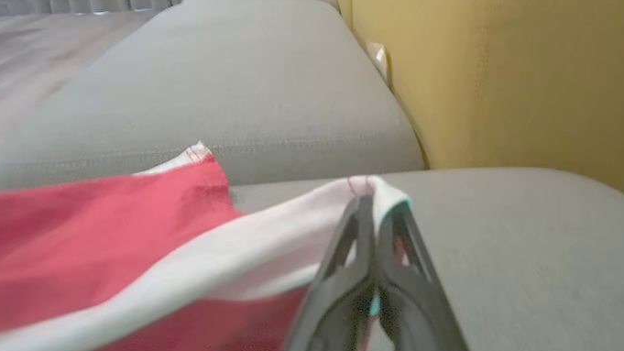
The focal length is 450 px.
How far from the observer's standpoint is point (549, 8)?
1.435ft

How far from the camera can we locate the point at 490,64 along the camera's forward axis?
484mm

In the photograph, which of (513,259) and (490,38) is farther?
(490,38)

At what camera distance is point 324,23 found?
1.125m

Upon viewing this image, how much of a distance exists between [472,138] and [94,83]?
573 millimetres

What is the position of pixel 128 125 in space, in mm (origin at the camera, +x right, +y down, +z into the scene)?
(-230, -64, 605)

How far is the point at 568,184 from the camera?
1.311 ft

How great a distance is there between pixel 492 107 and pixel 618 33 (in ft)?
0.499

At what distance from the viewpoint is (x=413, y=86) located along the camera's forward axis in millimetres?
694

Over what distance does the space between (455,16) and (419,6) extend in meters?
0.152

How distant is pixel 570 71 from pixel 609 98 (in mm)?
65

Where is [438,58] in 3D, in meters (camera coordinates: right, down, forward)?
(0.165, -0.153, 0.572)

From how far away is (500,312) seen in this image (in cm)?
25.0

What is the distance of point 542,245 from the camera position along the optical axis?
304mm

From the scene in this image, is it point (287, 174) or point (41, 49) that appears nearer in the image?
point (287, 174)

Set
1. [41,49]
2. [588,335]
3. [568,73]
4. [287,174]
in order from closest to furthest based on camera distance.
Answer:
[588,335]
[568,73]
[287,174]
[41,49]

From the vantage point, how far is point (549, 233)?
319 mm

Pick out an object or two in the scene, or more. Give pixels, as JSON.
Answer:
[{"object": "garment", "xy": [15, 265]}]
